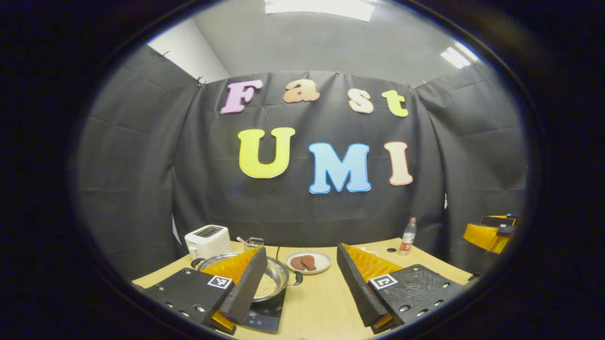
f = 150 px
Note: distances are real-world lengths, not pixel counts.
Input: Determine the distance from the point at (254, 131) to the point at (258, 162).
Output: Approx. 23.0cm
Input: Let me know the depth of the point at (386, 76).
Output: Approx. 169.4cm
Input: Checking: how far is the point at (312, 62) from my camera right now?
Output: Approx. 175.6cm
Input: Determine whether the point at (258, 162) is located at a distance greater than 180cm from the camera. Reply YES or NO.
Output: NO
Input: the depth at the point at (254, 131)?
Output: Approx. 86.5cm
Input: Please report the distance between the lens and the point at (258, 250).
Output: Approx. 13.1cm
